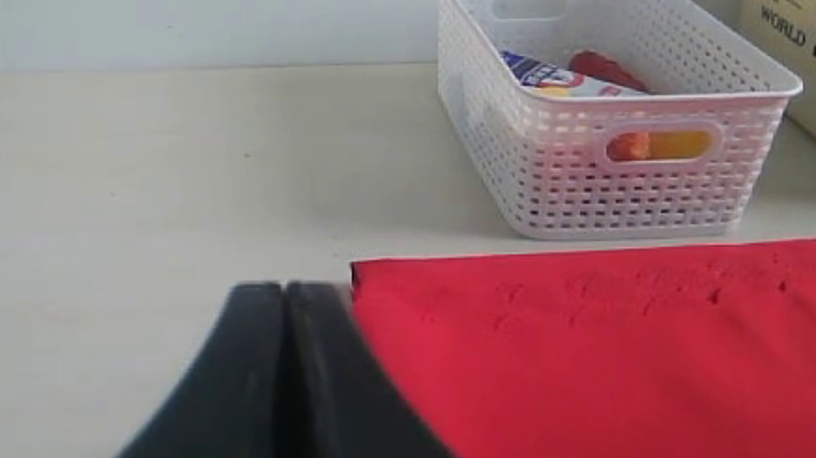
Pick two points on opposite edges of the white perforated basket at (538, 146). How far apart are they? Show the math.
Actual size ≈ 20.2 cm
Edges: (444, 100), (786, 100)
Size in the image = 786 − 444 = 342 px
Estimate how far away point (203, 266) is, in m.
0.464
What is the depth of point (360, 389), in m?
0.088
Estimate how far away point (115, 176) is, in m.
0.541
